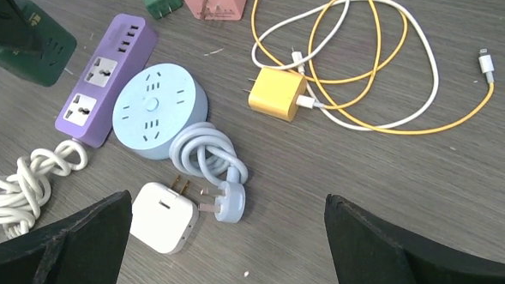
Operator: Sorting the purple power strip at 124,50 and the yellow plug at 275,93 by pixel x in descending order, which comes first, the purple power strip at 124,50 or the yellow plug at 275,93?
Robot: The yellow plug.
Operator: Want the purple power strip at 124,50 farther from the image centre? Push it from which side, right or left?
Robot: Right.
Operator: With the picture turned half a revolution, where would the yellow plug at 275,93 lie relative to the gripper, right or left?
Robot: Left.
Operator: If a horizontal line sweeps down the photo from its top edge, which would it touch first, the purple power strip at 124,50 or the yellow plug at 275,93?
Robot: The purple power strip.
